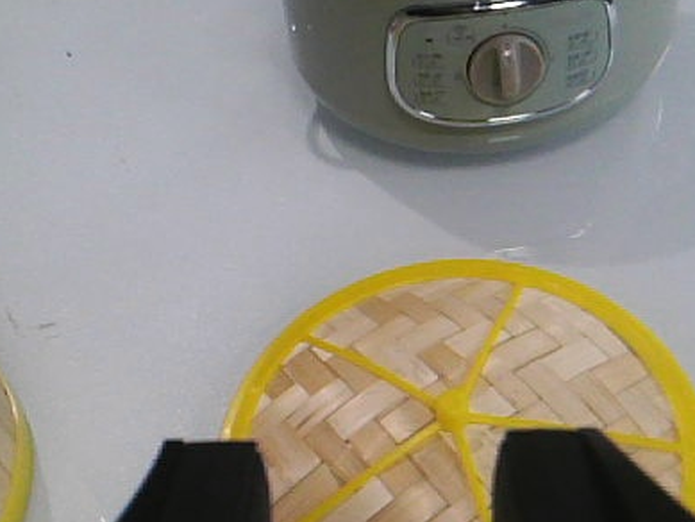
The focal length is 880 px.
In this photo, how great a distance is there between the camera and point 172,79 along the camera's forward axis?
0.644 metres

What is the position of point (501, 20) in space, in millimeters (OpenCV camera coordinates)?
(78, -122, 446)

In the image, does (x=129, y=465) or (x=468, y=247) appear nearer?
(x=129, y=465)

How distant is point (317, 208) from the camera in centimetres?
53.8

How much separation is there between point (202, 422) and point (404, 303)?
0.390ft

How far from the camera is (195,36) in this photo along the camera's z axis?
2.221 feet

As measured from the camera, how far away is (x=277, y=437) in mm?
406

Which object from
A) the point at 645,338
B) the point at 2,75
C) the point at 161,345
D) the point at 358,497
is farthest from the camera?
the point at 2,75

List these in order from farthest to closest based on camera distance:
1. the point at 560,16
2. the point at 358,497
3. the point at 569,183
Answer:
1. the point at 569,183
2. the point at 560,16
3. the point at 358,497

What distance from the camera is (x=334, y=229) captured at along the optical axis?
1.718 ft

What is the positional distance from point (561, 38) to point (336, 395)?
0.218 meters

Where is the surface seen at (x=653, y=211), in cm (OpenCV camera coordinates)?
(17.4, -2.8, 50.1)

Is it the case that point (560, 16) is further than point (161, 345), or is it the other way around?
point (161, 345)

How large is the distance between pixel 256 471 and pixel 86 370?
0.394 meters

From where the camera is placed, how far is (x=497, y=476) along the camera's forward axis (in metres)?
0.109

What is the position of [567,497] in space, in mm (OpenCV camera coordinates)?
(25, 27, 99)

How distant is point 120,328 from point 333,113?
0.206 metres

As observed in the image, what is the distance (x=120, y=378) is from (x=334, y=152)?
0.199m

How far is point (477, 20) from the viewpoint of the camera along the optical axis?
44.6 centimetres

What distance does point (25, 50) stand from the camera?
0.691m

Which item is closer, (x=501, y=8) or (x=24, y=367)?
(x=501, y=8)

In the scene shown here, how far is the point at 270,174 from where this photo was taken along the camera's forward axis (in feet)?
1.849

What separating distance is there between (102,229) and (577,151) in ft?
0.976
